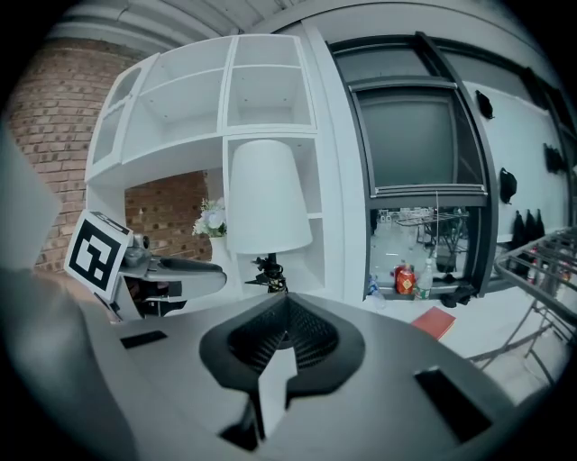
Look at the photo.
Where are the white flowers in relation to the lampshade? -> The white flowers are next to the lampshade, on its left.
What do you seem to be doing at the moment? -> Possibly reaching toward a lamp.
distance from camera to the lamp at pixel column 265, row 197? -> 184 mm
Which object has the greater depth, the spot at pixel column 350, row 248 or the spot at pixel column 366, row 282? -> the spot at pixel column 366, row 282
Find the depth of the spot at pixel column 253, row 207. -> 183 mm
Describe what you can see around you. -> A white shelving unit with empty compartments stands against a brick wall, with a white-shaded lamp in front of it. To the right is a dark-framed window with a few bottles near its base, and a metal rack stands at the far right. A black-and-white square marker is on the left.
